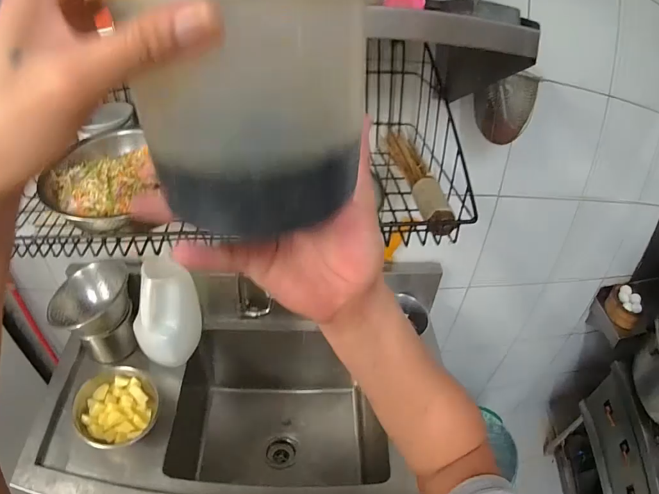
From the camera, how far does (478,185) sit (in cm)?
85.5

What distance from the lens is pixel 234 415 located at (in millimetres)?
1065

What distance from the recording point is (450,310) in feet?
3.610

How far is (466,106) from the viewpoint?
763mm

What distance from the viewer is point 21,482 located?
49.9 cm

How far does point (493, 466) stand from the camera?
0.344m

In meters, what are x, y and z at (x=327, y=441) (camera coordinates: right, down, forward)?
(0.019, 0.539, 1.006)

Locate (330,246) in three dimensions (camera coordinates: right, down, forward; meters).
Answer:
(0.001, 0.000, 0.270)

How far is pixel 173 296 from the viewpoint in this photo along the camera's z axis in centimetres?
76.9

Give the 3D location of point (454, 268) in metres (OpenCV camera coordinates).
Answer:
(0.335, 0.054, 1.008)

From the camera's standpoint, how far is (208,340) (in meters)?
1.020

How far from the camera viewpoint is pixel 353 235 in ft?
0.886
